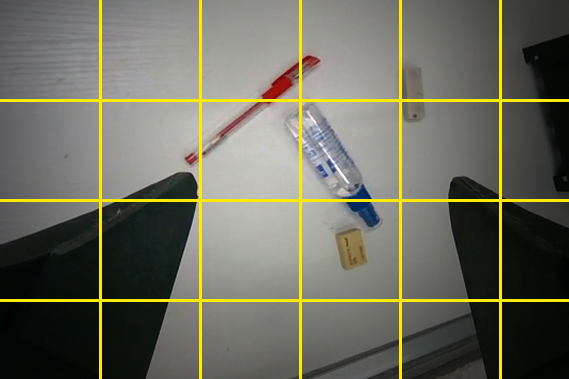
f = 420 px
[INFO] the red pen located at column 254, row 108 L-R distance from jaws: left: 7 cm
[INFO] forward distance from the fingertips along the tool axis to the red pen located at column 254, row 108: 16 cm
